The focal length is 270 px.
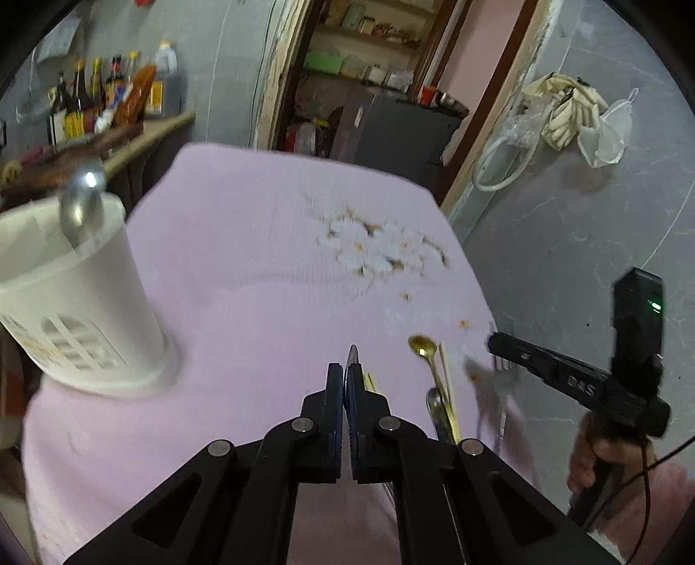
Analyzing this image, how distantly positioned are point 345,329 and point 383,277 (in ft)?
0.301

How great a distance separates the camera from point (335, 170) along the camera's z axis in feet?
1.432

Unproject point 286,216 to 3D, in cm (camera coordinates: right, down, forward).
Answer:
(-7.2, -11.0, 32.4)

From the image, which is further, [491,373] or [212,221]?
[212,221]

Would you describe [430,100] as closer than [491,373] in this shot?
No

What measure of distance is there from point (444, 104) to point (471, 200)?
0.585m

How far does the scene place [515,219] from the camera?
2.394 feet

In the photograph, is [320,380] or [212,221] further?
[212,221]

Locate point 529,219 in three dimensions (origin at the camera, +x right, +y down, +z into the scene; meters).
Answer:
(0.591, -0.265, 0.669)

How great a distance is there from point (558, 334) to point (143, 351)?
82.1 centimetres

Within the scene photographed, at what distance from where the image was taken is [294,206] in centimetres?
34.3

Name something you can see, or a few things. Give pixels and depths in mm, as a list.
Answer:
- kitchen counter (148,139): 393 mm
- dark cabinet (391,131): 985 mm
- doorway (369,78): 1380 mm

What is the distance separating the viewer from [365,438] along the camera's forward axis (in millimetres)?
75

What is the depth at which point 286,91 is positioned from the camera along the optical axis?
66.3cm

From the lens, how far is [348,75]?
4.478ft

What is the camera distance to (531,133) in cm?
51.8

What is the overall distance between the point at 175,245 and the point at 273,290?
0.127 meters

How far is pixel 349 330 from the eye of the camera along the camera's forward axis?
238 millimetres
